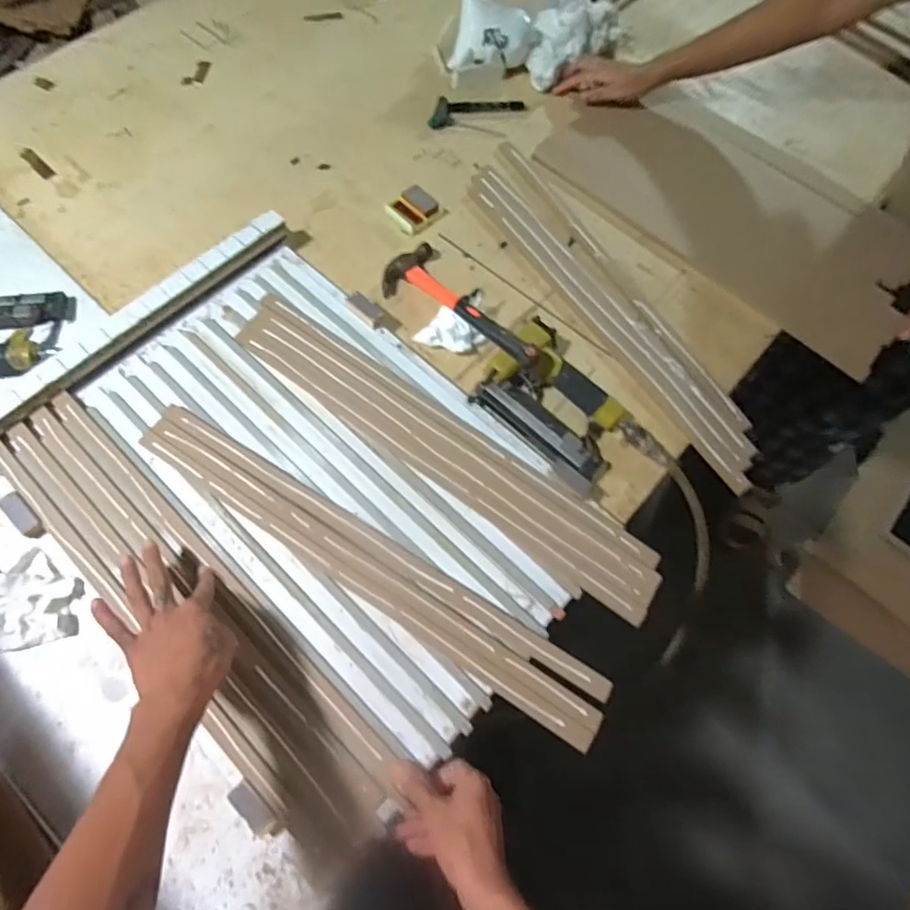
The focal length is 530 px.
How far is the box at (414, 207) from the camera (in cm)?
80.7
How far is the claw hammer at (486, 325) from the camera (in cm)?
71.5
